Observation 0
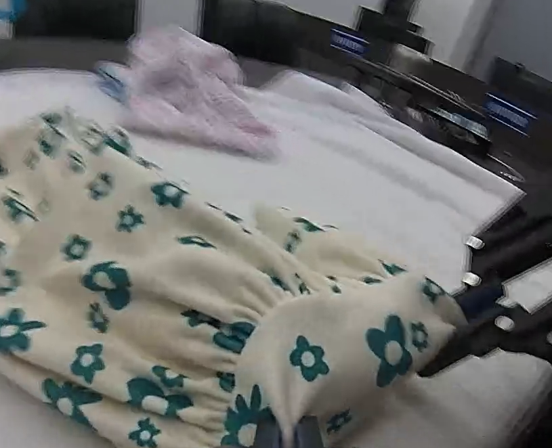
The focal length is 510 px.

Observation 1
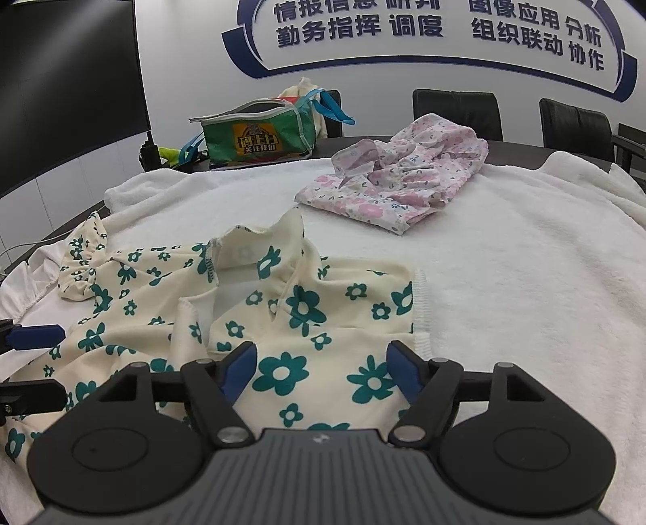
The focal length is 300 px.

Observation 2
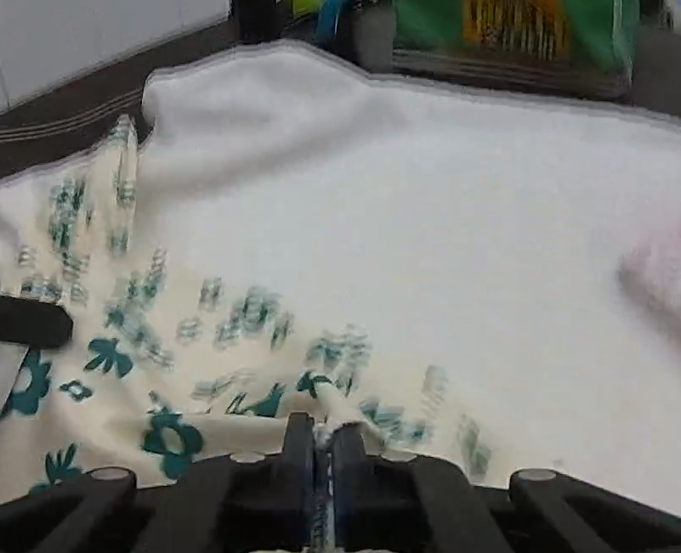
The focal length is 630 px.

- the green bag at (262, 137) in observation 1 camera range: 64 centimeters
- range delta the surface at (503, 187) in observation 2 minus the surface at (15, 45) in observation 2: -142 centimeters
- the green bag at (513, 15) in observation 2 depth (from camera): 57 centimeters
